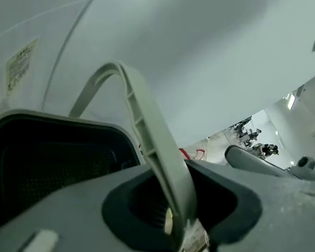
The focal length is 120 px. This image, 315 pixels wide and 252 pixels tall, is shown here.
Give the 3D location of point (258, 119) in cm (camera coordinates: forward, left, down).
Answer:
(395.7, -397.0, -8.5)

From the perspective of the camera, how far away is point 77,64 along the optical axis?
288 millimetres

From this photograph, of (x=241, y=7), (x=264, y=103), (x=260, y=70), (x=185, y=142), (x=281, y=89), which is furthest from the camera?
(x=185, y=142)

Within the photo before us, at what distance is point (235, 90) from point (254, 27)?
283mm

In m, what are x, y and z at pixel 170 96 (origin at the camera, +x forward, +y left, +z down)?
(0.444, -0.046, -0.108)

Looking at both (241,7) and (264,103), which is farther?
(264,103)

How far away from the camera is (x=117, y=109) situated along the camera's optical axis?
48.2 centimetres

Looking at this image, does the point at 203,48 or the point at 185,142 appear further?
the point at 185,142

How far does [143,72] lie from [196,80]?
0.180 metres

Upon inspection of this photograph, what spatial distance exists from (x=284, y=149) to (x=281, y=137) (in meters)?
0.588

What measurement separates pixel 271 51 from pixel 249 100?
0.989ft

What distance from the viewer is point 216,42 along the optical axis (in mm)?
253

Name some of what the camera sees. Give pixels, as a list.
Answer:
- handle (150, 133)
- container (44, 166)

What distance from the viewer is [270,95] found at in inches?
20.40

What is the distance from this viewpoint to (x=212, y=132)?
0.845m

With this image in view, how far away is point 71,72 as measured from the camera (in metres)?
0.309

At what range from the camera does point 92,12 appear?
6.99 inches

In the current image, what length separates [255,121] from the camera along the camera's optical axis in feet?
13.045
